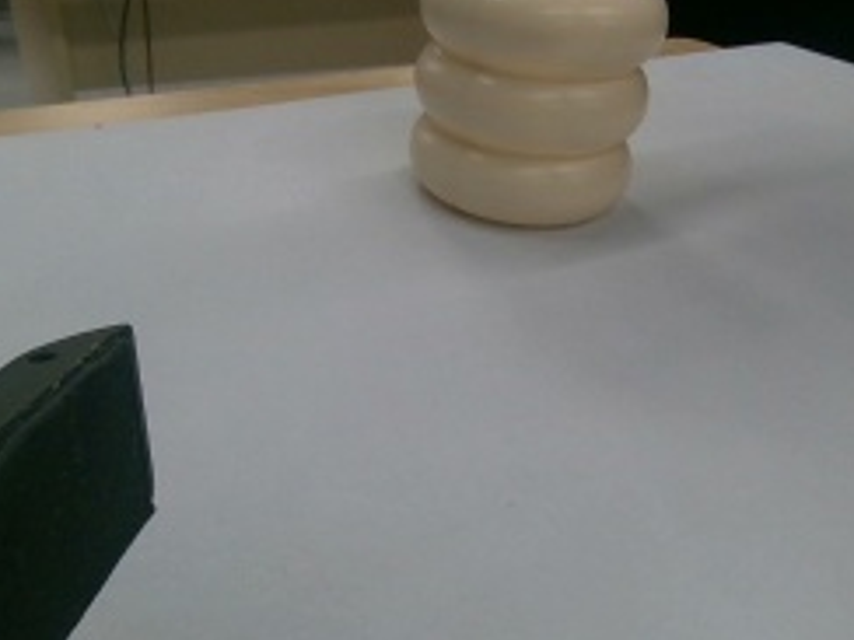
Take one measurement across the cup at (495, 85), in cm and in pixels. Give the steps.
Real size ≈ 10.0 cm
Edge pixels: (413, 77), (646, 100)
Apparent size = sqrt((646 - 413)^2 + (100 - 77)^2) = 234 px
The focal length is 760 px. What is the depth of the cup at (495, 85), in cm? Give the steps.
Depth = focal length * real size / apparent size = 760 * 10.0 / 234 = 32.5 cm
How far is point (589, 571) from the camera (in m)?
0.19
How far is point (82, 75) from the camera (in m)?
1.44
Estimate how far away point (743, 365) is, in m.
0.27
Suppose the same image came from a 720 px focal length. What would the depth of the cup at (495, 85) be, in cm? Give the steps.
Depth = focal length * real size / apparent size = 720 * 10.0 / 234 = 30.8 cm
